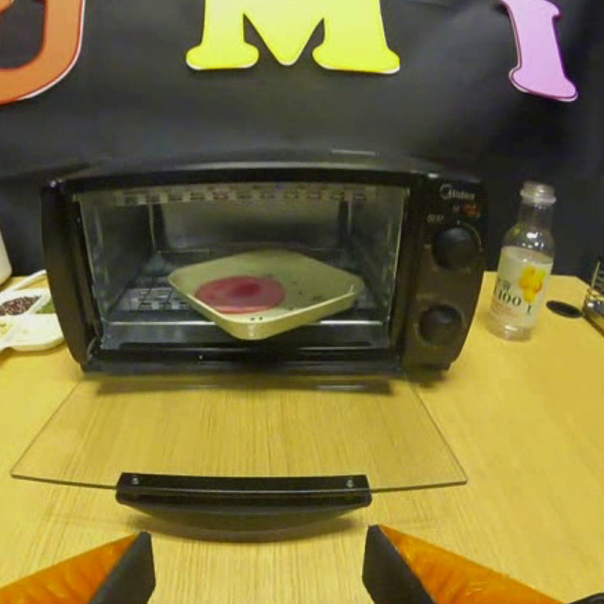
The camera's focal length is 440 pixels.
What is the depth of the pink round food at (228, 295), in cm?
36.2
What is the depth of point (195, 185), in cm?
26.8
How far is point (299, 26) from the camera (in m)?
0.491
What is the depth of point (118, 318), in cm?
35.7
